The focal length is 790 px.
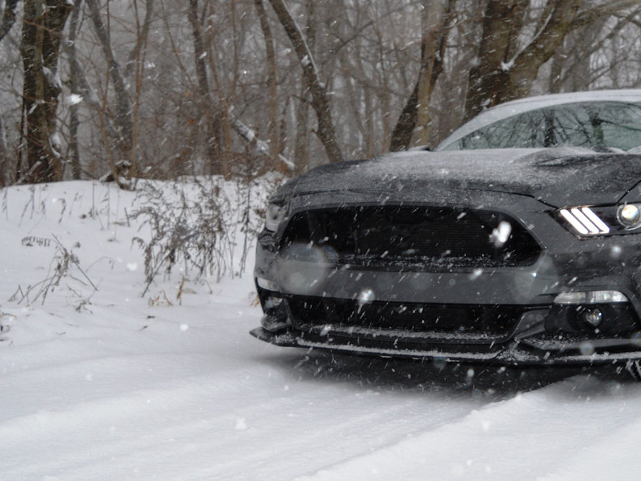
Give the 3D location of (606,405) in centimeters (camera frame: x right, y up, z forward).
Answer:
(113, -65, 302)

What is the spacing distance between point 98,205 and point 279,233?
4.37 m

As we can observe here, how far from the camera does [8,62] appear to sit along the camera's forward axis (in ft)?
47.2

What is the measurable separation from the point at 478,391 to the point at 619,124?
1753 mm

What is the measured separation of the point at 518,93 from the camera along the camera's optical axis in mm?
8080

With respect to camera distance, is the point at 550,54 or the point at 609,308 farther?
the point at 550,54

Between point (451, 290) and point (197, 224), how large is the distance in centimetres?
321

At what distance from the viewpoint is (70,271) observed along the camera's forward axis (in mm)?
5560

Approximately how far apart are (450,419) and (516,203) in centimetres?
85

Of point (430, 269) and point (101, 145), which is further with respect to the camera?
point (101, 145)

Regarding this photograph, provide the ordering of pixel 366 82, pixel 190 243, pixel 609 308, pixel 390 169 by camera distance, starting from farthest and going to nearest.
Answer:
pixel 366 82 → pixel 190 243 → pixel 390 169 → pixel 609 308

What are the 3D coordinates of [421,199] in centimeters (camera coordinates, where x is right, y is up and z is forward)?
(40, 16, 306)

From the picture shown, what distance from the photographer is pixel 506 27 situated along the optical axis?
803cm

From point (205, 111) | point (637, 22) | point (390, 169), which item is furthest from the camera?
point (637, 22)

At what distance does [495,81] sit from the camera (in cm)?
808

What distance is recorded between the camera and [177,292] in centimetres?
558

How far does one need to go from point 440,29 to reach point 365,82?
174 inches

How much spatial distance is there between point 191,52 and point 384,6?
4341mm

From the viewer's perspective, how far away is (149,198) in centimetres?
607

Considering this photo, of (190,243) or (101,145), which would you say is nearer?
(190,243)

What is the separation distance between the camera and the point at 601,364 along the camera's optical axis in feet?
10.1

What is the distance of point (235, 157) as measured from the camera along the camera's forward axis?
8094 mm

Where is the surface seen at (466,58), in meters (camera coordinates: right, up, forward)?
(2.03, 2.53, 10.76)
